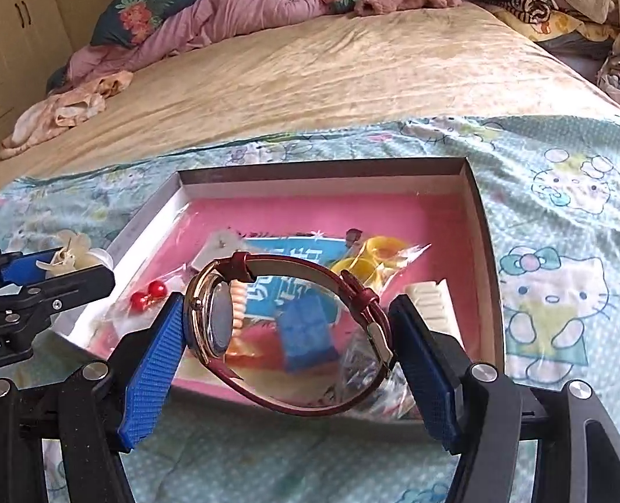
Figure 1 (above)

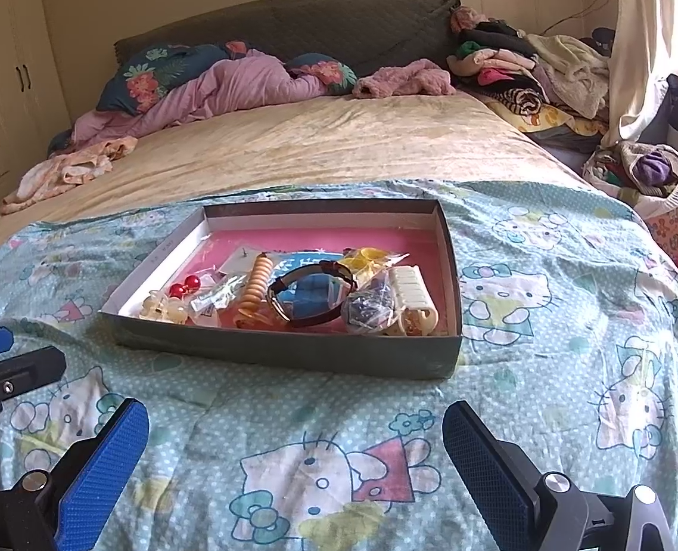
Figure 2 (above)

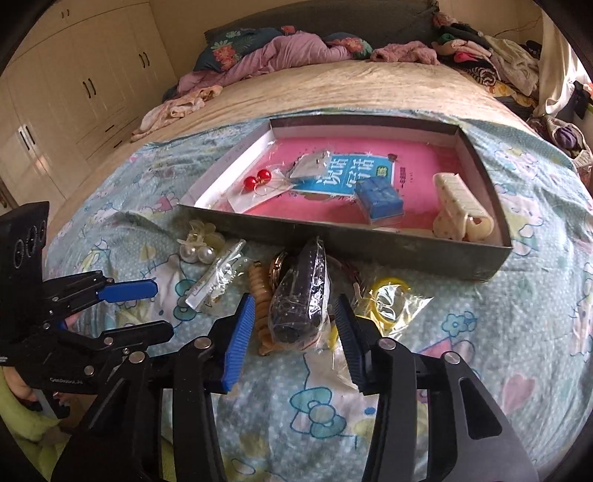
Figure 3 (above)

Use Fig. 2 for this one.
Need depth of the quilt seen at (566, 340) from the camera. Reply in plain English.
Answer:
Estimated at 26.0 cm.
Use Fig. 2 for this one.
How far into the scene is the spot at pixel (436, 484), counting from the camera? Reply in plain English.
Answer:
18.2 cm or so.
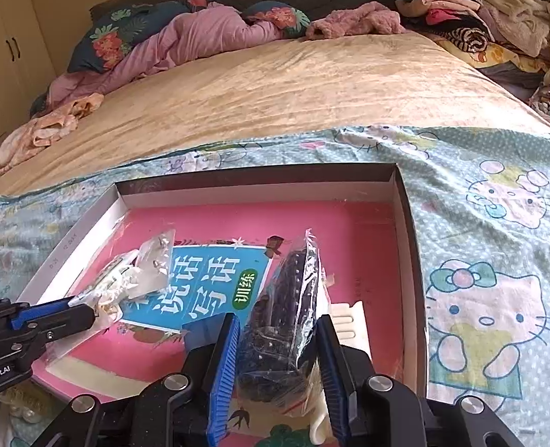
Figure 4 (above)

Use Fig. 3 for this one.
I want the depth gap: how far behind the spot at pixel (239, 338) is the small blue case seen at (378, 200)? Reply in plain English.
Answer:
The gap is 8.3 cm.
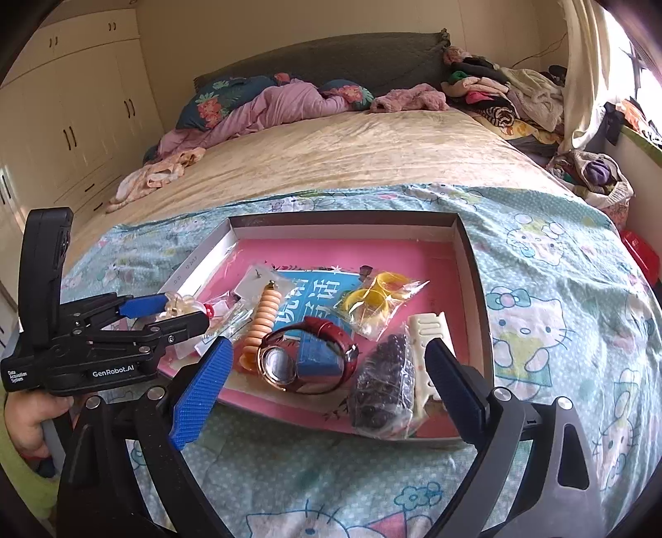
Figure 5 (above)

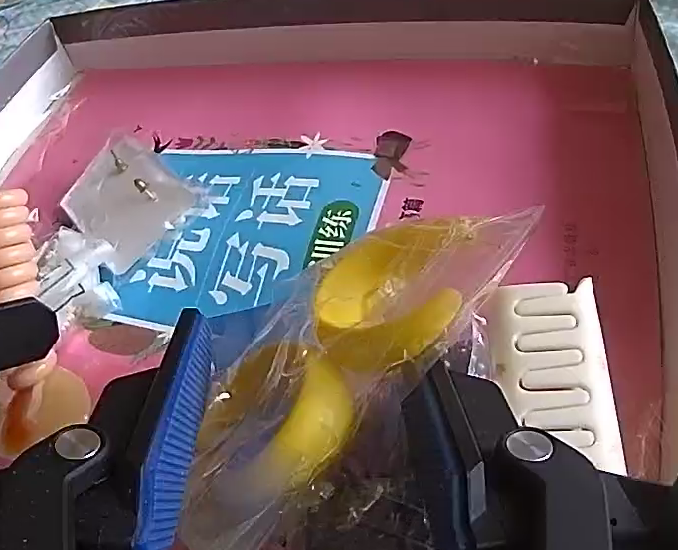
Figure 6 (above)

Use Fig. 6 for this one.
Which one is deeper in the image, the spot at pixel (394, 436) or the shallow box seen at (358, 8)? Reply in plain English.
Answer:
The shallow box seen at (358, 8) is the farther one.
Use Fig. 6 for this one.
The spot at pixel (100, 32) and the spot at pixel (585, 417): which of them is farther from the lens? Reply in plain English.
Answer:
I'd go with the spot at pixel (100, 32).
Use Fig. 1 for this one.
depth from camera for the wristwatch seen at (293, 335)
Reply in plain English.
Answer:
About 20.6 cm.
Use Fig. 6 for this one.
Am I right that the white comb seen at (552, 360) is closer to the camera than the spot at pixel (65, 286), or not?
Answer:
Yes
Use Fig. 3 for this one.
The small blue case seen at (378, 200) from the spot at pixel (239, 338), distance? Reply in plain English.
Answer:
About 14.3 cm, straight-line.
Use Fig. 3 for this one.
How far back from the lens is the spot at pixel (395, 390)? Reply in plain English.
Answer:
Estimated at 5.2 cm.
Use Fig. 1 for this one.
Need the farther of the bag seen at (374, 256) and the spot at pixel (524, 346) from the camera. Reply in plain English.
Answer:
The bag seen at (374, 256) is further away.
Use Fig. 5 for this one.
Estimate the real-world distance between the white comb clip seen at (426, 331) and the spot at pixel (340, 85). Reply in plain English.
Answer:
It's about 151.9 cm.
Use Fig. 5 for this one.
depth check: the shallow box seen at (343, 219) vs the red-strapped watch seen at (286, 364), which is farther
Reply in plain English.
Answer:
I think the shallow box.
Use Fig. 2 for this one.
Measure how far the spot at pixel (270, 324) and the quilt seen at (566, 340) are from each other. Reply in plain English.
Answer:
Best guess: 25.1 cm.
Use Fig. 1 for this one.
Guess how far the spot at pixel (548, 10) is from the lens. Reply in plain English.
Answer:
I'd say 96.9 cm.
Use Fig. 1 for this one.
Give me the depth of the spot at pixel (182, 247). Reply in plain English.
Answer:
Its depth is about 32.9 cm.
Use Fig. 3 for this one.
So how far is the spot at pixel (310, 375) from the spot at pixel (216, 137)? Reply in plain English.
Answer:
Roughly 47.8 cm.
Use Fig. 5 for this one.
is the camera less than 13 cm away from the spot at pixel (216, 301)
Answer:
No
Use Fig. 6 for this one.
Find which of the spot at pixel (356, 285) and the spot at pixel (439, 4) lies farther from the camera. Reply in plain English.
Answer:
the spot at pixel (439, 4)
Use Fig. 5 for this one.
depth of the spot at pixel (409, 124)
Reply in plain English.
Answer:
Depth: 81.9 cm.
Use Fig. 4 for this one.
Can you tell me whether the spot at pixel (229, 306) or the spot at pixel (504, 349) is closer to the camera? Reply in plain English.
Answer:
Pretty sure it's the spot at pixel (504, 349).
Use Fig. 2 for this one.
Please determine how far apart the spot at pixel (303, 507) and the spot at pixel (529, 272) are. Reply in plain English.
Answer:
That's roughly 30.0 cm.
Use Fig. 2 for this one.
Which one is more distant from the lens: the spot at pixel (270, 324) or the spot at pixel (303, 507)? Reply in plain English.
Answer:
It would be the spot at pixel (270, 324).
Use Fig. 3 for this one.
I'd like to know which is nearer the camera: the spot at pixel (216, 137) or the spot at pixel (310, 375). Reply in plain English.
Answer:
It looks like the spot at pixel (310, 375) is nearer.
